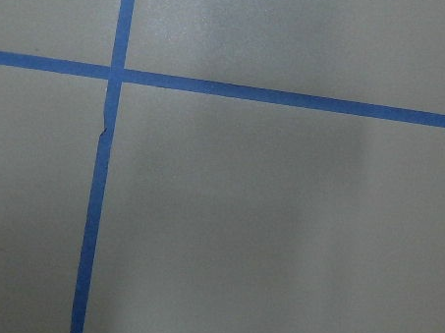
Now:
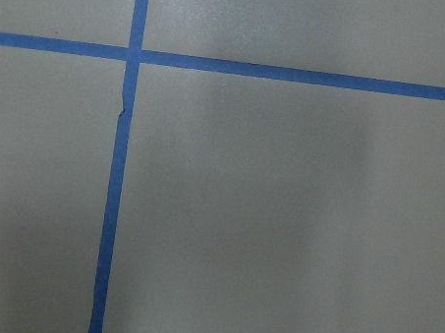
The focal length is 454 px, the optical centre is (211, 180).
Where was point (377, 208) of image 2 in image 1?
[359, 232]
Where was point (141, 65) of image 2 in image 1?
[124, 84]
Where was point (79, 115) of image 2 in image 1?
[59, 134]
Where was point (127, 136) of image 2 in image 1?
[108, 156]
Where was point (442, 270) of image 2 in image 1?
[423, 295]
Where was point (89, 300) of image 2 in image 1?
[67, 323]
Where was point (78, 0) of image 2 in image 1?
[60, 17]
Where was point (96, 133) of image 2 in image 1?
[77, 152]
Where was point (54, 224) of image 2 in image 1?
[32, 245]
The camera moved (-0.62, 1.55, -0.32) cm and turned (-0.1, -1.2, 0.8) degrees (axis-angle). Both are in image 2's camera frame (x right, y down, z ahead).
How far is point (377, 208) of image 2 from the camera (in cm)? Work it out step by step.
Same point in image 1: (359, 232)
Lens distortion: small
Corrected for the turn = (359, 232) rotated by (0.1, 1.2, -0.8) degrees = (370, 229)
Shift in y = 229 - 208 = 21 px
Pixels from centre = 229 - 180 = 49 px
Depth = (focal length × move down - pixels from centre × move ahead) / shift = (454 × 1.55 - 49 × (-0.32)) / 21 = (703.7 - (-15.68)) / 21 = 719.38 / 21 = 34.3 cm
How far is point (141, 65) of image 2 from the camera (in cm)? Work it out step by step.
Same point in image 1: (124, 84)
Lens distortion: small
Corrected for the turn = (124, 84) rotated by (0.1, 1.2, -0.8) degrees = (132, 85)
Shift in y = 85 - 65 = 20 px
Pixels from centre = 85 - 180 = -95 px
Depth = (focal length × move down - pixels from centre × move ahead) / shift = (454 × 1.55 - (-95) × (-0.32)) / 20 = (703.7 - 30.4) / 20 = 673.3 / 20 = 33.7 cm
